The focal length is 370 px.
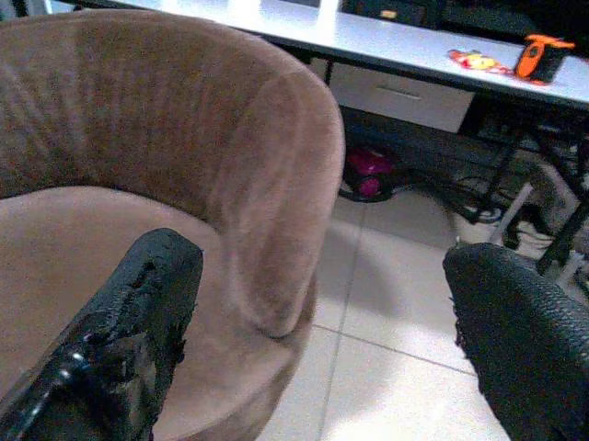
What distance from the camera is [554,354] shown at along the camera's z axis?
2.61 inches

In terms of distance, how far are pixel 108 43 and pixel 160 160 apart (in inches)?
9.92

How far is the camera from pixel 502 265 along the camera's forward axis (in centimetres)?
8.4

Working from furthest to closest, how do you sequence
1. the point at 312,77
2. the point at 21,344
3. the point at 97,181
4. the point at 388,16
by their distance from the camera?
the point at 388,16
the point at 97,181
the point at 312,77
the point at 21,344

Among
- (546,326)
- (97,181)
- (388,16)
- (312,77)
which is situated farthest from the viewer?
(388,16)

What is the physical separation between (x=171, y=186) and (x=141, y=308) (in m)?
0.753

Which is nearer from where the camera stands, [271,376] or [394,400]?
[271,376]

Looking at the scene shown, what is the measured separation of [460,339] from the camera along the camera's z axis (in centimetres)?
10.0

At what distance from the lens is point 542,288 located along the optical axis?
2.93 inches

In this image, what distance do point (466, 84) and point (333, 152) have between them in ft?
1.419

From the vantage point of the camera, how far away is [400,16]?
1.389 metres

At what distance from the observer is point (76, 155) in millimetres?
795

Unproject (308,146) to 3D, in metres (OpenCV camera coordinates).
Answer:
(0.022, -0.103, 0.556)

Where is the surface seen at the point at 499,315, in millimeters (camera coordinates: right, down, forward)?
(45, 22, 82)

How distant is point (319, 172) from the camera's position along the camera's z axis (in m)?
0.530

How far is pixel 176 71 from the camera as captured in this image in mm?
731

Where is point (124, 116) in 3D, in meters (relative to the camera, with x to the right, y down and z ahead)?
(-0.344, -0.202, 0.757)

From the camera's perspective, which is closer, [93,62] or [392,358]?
[93,62]

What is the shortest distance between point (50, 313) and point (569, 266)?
45.33 inches

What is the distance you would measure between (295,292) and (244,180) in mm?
228

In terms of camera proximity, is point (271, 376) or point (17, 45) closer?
point (271, 376)

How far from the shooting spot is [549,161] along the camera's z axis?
1097mm

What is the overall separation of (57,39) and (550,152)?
4.203 feet
